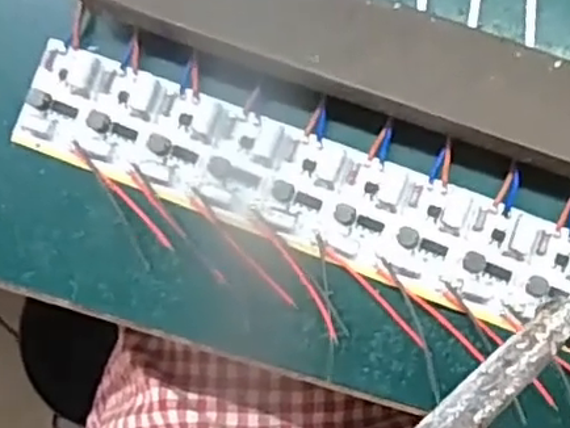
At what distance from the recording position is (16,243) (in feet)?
1.011

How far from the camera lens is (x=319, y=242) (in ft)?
0.923

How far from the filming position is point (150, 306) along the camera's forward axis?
0.295 meters

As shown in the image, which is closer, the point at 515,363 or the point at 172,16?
the point at 515,363

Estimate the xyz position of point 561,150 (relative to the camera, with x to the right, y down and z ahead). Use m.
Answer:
(0.091, -0.021, 0.249)

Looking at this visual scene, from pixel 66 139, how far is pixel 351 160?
0.106 m

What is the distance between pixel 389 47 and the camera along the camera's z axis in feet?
0.869

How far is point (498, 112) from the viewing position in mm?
256

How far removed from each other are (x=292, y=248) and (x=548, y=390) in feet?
0.338

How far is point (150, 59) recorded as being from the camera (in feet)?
0.985

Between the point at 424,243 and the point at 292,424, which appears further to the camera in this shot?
the point at 292,424

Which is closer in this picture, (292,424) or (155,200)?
(155,200)

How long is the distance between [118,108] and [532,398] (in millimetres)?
182

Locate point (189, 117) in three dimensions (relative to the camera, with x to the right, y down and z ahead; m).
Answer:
(-0.034, -0.035, 0.295)

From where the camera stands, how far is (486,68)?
25.9cm

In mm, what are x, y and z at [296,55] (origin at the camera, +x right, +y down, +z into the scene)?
(4, -53, 266)

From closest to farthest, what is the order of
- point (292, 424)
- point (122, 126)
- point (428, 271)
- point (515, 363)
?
point (515, 363) < point (428, 271) < point (122, 126) < point (292, 424)

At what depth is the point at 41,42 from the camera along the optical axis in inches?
12.27

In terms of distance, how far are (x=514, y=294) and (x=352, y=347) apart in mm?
61

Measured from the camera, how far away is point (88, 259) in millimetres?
303

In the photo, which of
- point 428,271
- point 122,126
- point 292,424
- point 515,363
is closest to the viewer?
point 515,363

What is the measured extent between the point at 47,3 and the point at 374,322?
17.1 centimetres
